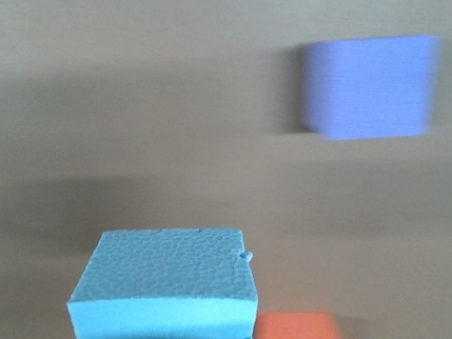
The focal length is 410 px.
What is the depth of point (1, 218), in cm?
36.2
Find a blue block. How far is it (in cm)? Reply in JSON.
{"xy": [368, 87], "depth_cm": 25.2}
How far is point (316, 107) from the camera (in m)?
0.288
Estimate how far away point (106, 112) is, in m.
0.322
